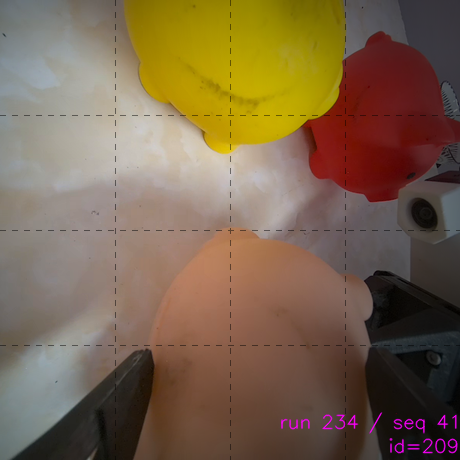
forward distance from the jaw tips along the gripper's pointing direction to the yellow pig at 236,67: 0.06 metres.
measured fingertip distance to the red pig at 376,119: 0.17 metres.
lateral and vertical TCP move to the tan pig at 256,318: Left: 0.00 metres; up: 0.02 metres.
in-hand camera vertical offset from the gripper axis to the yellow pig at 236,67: Up: 0.09 metres.
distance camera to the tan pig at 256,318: 0.09 metres.
